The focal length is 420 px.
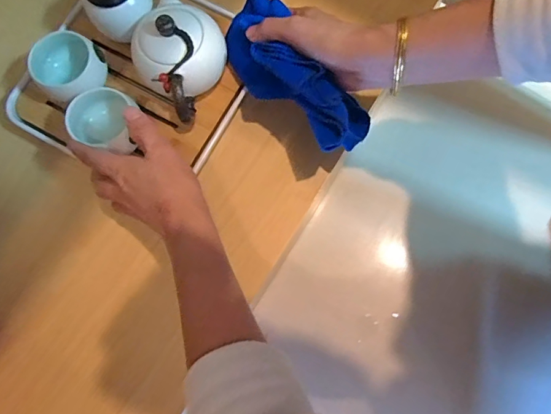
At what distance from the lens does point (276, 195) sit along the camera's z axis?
42.1cm

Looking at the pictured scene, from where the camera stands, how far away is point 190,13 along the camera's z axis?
14.86 inches

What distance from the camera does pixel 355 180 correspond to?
49.5 cm

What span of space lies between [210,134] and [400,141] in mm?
236

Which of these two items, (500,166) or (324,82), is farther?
(500,166)

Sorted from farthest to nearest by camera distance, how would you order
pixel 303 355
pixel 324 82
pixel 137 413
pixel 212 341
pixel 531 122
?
pixel 531 122, pixel 303 355, pixel 137 413, pixel 324 82, pixel 212 341

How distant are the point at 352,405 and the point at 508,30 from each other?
1.252 ft

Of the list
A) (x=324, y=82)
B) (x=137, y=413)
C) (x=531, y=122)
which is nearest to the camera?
(x=324, y=82)

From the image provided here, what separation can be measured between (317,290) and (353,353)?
0.261 feet

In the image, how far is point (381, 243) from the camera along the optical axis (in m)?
0.496

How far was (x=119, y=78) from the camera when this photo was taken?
1.395 feet

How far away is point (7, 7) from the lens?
1.544 feet

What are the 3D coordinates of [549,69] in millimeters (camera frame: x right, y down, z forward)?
(181, -91, 271)

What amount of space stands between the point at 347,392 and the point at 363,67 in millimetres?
335

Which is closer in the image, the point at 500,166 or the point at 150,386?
the point at 150,386

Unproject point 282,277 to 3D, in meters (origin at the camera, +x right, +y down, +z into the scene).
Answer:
(0.008, 0.080, 0.479)

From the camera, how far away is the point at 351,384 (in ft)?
1.499

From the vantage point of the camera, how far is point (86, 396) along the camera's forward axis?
1.268 ft

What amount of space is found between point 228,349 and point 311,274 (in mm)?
270

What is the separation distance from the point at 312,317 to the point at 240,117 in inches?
9.15

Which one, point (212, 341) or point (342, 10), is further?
point (342, 10)

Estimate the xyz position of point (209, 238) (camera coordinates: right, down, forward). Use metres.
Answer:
(-0.043, 0.020, 0.276)

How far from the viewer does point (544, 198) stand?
1.609 feet
